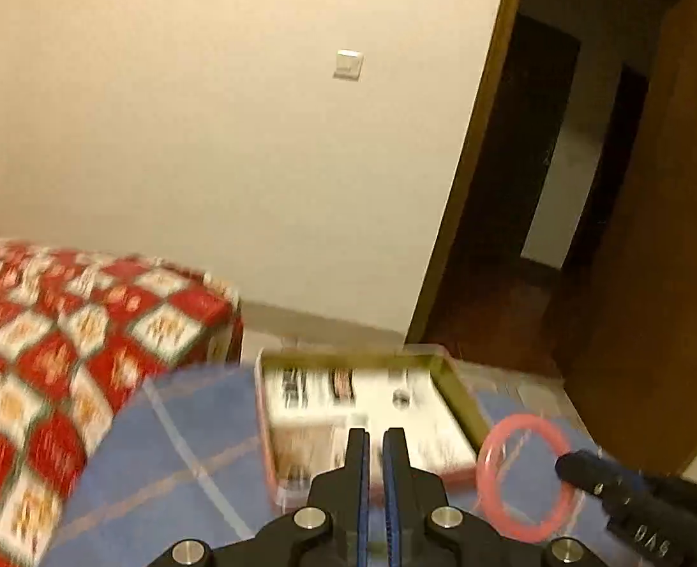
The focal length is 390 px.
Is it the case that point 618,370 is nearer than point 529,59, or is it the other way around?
point 618,370

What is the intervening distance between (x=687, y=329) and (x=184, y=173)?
184.8 cm

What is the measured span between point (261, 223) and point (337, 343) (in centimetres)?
57.9

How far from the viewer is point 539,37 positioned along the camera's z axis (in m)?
2.308

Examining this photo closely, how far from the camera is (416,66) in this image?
1.166 metres

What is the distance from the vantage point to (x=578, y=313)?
5.436ft

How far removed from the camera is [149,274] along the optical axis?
1.921ft

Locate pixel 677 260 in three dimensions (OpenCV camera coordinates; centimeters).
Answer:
(115.7, -13.0, 103.5)

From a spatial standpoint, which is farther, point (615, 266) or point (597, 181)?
point (597, 181)

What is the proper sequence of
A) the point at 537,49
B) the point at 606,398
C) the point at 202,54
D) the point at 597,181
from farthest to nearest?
the point at 597,181 → the point at 537,49 → the point at 606,398 → the point at 202,54

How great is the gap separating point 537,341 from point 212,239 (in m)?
1.722

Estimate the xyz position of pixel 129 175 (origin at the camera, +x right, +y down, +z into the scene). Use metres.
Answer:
(-0.858, -0.451, 1.340)

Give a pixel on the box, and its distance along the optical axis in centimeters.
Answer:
[361,409], 37.2 centimeters

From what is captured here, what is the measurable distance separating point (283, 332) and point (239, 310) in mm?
998

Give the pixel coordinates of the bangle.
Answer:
(526, 478)

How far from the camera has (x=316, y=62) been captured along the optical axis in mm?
1181

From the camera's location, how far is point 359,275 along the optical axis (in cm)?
148.4

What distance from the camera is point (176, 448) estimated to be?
0.926ft

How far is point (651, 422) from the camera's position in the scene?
991 mm
